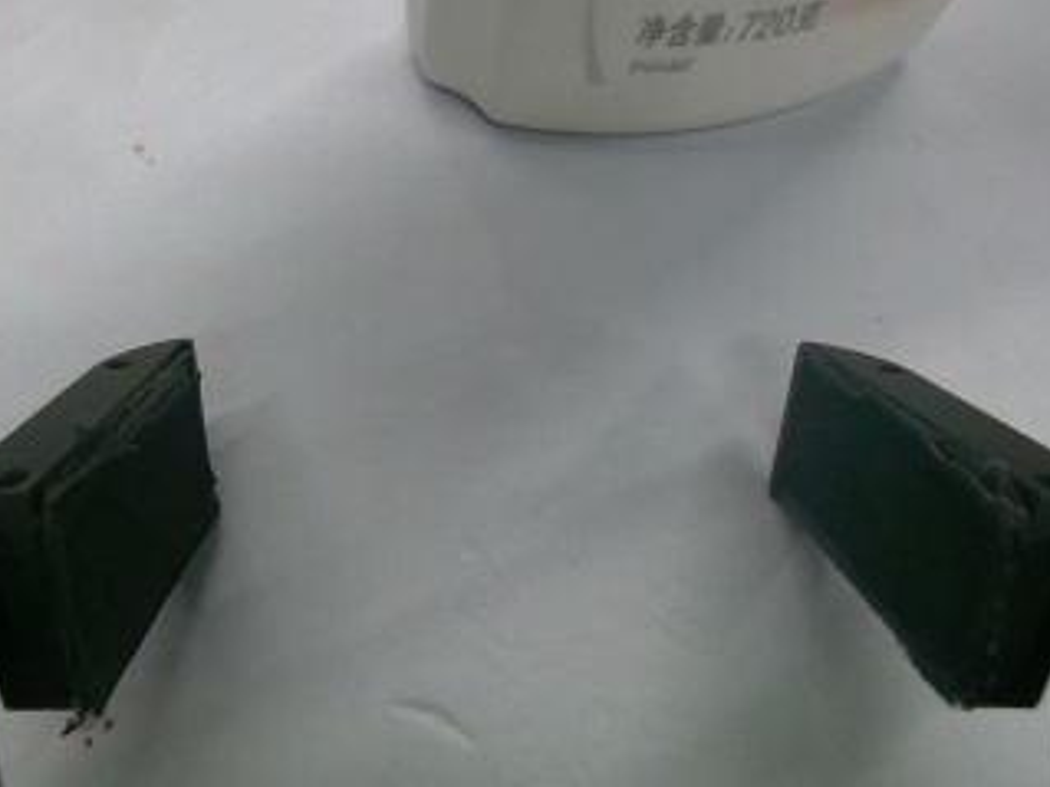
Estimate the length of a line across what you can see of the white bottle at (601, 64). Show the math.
True size ≈ 8.5 cm
Endpoints: (419, 64), (883, 64)
Size in pixels = 883 - 419 = 464 px
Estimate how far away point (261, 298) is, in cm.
11.2
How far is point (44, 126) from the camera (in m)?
0.127
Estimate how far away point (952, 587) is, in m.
0.064
